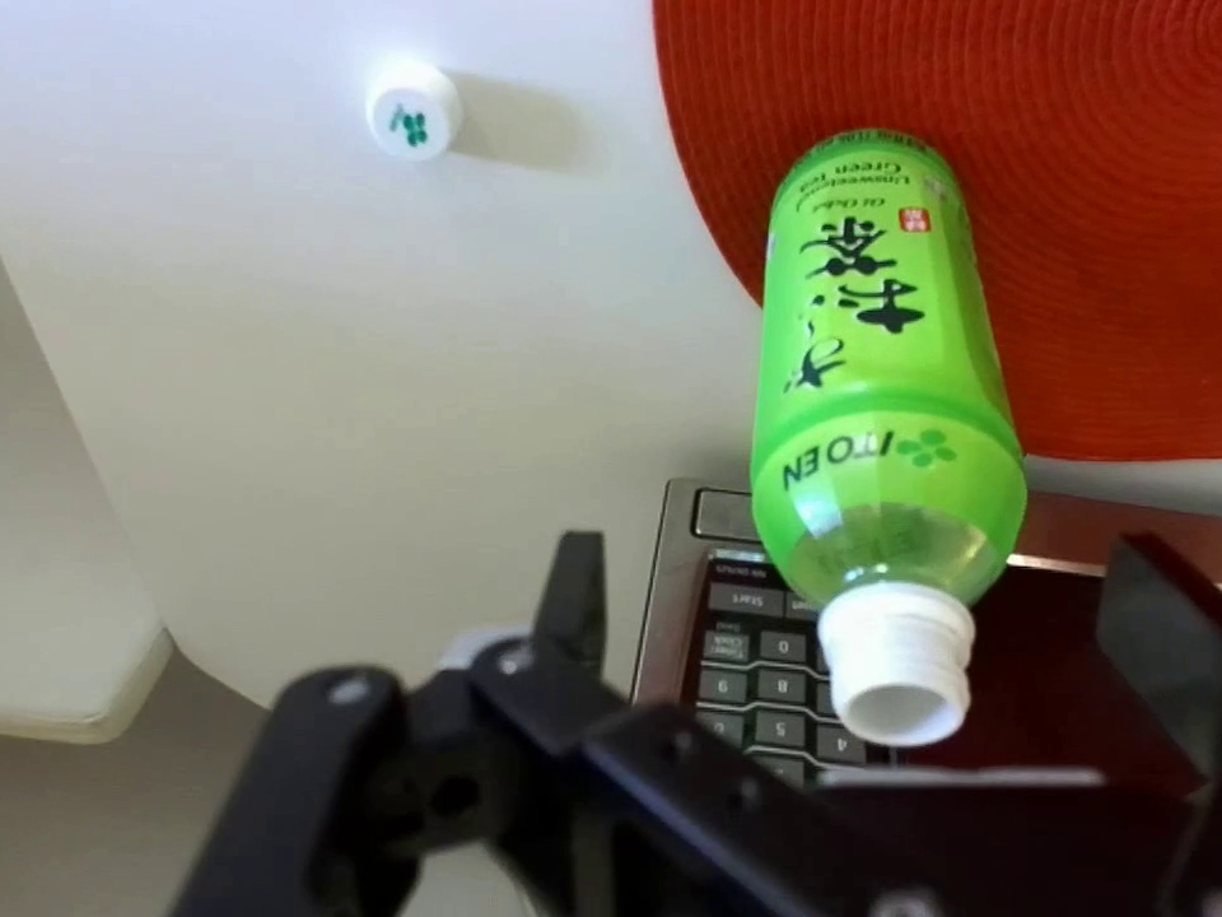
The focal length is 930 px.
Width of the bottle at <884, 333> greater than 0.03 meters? Yep.
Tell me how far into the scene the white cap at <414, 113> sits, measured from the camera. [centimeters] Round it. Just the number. 32
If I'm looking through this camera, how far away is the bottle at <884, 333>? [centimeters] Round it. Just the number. 23
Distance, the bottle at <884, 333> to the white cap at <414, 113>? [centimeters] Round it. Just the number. 19
